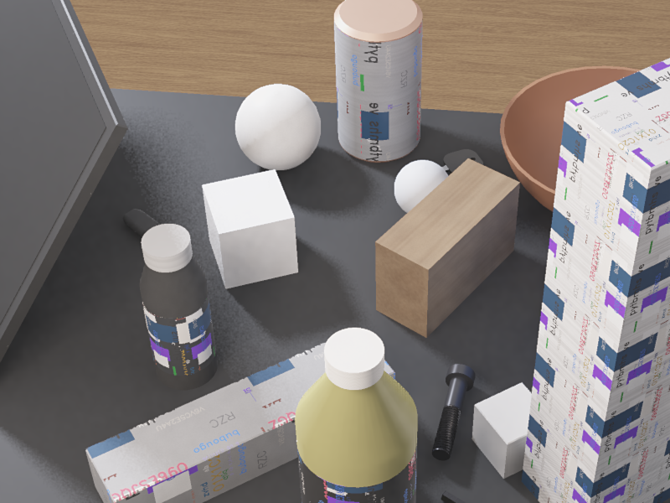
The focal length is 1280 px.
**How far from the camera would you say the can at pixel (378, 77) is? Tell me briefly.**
The can at pixel (378, 77) sits about 95.3 centimetres away.

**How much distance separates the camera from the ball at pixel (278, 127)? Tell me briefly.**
Approximately 96.5 centimetres.

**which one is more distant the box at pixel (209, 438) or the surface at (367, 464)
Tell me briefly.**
It's the box at pixel (209, 438).

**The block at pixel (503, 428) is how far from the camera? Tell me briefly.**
Its depth is about 77.7 centimetres.

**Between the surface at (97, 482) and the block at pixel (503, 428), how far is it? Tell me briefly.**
Around 24.9 centimetres, point to point.

